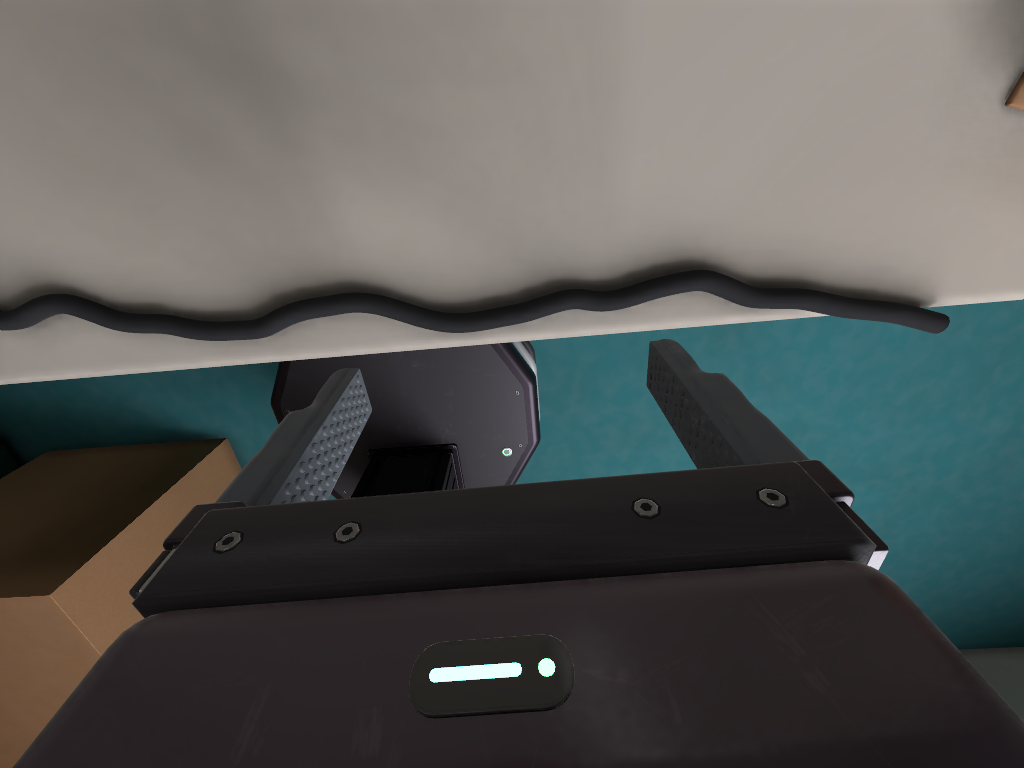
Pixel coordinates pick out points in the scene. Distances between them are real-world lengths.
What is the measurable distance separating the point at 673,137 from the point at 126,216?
0.248m

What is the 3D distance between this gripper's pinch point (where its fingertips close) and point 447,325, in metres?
0.055

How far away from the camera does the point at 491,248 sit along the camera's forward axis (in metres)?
0.197

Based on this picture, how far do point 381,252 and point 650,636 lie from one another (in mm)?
191

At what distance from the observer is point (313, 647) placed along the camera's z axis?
0.175 ft

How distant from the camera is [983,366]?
101.5cm

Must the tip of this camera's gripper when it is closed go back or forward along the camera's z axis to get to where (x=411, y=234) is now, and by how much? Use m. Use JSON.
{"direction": "forward", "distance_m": 0.031}

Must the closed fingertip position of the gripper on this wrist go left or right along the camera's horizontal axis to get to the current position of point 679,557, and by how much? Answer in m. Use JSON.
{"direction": "right", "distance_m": 0.027}

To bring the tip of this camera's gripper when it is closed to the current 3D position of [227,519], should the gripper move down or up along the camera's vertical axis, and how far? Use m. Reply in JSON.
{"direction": "down", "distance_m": 0.028}

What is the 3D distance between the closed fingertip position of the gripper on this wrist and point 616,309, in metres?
0.072

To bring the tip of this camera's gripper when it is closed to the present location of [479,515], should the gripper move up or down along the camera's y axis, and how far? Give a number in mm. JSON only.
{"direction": "down", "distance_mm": 25}

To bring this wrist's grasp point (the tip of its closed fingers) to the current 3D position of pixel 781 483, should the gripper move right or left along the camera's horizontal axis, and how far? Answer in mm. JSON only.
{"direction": "right", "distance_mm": 49}

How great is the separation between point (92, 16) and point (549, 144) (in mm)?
183

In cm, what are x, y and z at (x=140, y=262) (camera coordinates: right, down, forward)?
(-18.0, -5.9, 20.2)

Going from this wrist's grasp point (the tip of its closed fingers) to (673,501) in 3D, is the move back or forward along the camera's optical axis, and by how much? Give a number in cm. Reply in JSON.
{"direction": "back", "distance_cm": 9.4}

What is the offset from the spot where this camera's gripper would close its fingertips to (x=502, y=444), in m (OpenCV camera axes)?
(-0.016, 0.122, 0.656)

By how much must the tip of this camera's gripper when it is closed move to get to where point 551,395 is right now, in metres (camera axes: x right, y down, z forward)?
(0.103, 0.032, 0.900)

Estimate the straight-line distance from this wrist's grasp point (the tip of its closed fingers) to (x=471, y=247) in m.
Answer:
0.072

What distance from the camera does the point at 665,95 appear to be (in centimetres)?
17.0

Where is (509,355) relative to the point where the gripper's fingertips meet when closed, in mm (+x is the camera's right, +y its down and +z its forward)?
(-2, -48, 577)
